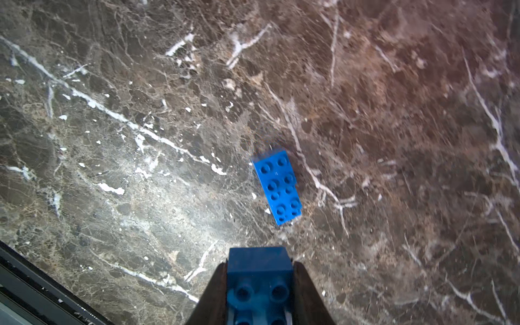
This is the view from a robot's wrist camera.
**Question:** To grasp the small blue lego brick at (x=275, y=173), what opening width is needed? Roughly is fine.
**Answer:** ~3 cm

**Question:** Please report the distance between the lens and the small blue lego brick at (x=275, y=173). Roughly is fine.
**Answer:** ~17 cm

